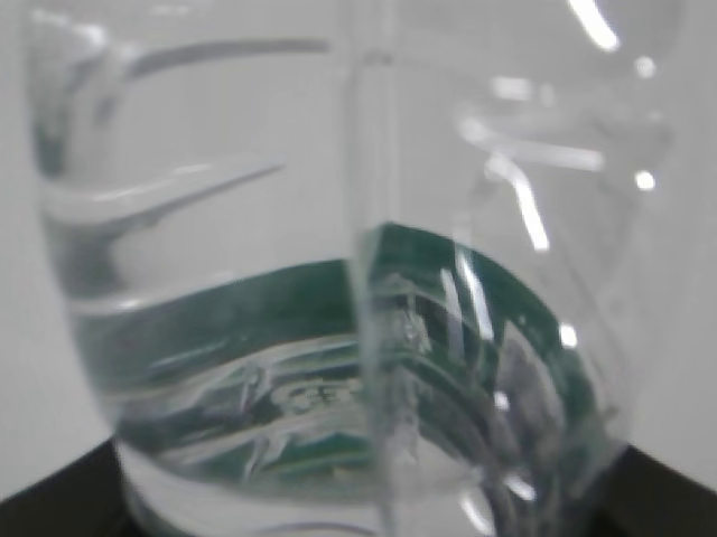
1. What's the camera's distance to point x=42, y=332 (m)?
0.266 metres
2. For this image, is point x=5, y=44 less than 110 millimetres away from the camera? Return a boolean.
false
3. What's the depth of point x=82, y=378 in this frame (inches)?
11.7 inches
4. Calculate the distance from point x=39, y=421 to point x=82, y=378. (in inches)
1.5 inches
